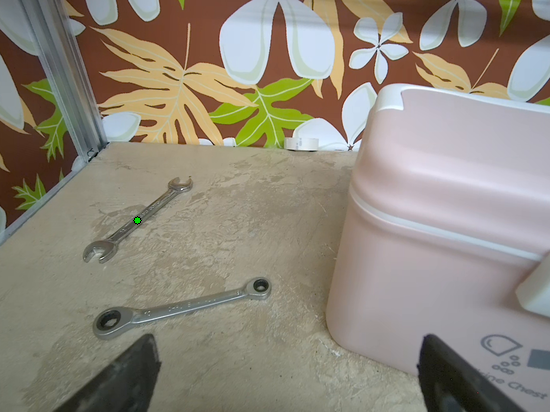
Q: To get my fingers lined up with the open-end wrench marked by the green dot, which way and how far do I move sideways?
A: 172 millimetres left
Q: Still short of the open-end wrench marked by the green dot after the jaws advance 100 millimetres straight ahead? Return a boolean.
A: true
